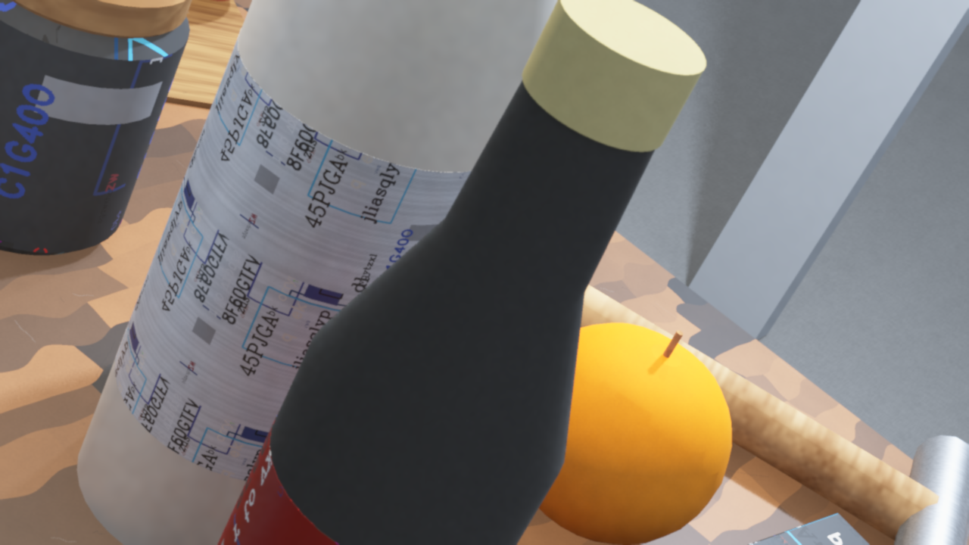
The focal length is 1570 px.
Q1. Report the depth value at pixel [149, 166]. [cm] Return JSON.
A1. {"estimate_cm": 62.8}

Q2. What's the distance to pixel [446, 75] from the camera position? [cm] Return JSON.
A2. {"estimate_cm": 37.5}

Q3. Pixel [784, 202] is less than 100 cm from camera, true? Return JSON.
A3. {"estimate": false}

Q4. Compare the depth of pixel [151, 501] and pixel [872, 299]; which is closer to the camera? Return JSON.
A4. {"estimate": "pixel [151, 501]"}

